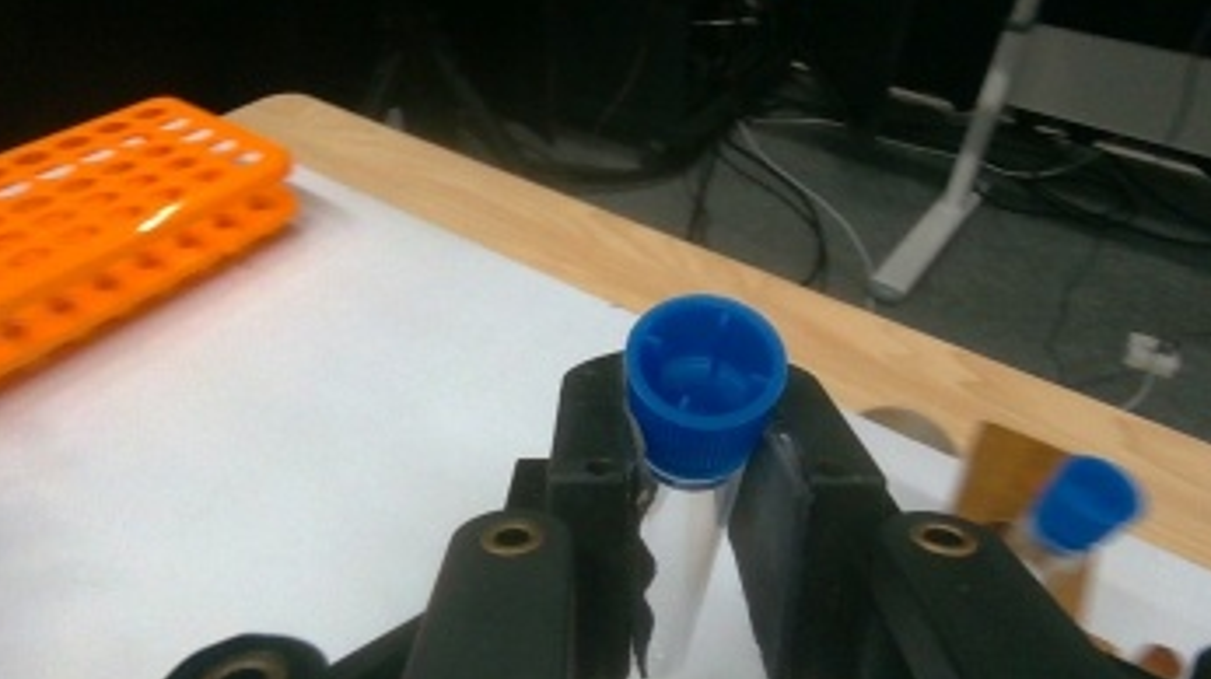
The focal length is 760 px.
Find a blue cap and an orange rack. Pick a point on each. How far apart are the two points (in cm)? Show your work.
Blue cap: pixel (705, 351), depth ≈ 9.0 cm
Orange rack: pixel (29, 246), depth ≈ 34.5 cm
Gap across the image ≈ 28.1 cm
Depth gap = 34.5 - 9.0 = 25.5 cm
Distance = sqrt(gap across the image^2 + depth gap^2) = sqrt(28.1^2 + 25.5^2) = 37.9 cm
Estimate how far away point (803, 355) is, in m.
0.397
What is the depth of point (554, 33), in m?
1.477
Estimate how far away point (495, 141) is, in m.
1.569
